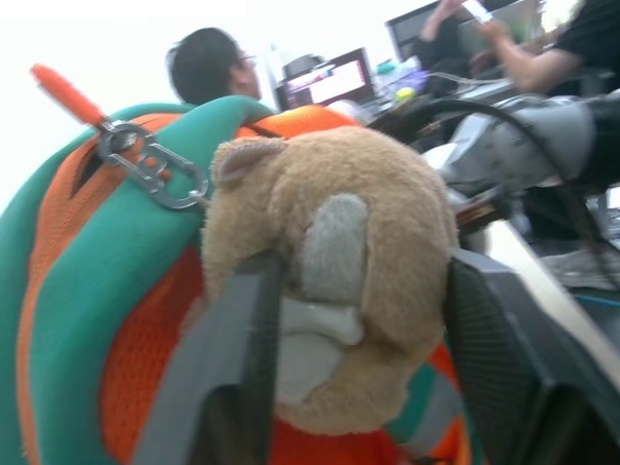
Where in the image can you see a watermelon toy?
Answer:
Not in the image.
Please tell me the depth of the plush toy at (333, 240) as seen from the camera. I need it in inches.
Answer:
3.5
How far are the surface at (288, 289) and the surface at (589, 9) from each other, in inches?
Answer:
50.4
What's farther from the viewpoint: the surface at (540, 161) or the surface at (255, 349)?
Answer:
surface at (540, 161)
